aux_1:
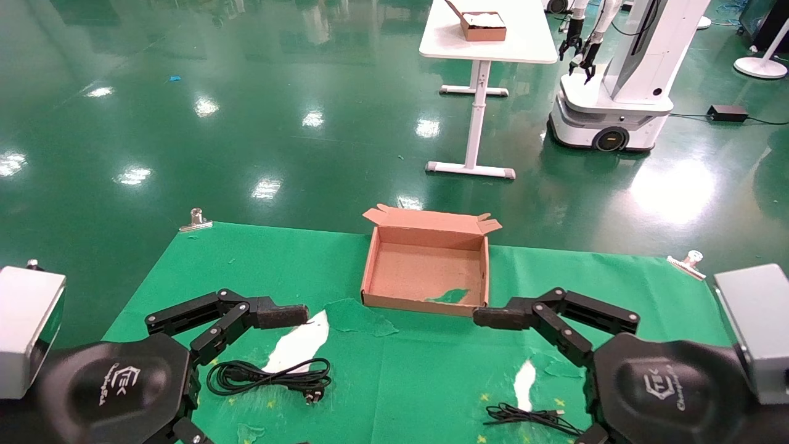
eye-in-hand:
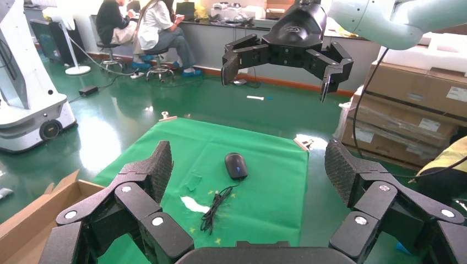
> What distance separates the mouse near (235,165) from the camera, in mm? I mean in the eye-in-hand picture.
The mouse near (235,165) sits about 717mm away.
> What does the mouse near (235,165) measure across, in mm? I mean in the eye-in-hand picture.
Looks like 58mm.
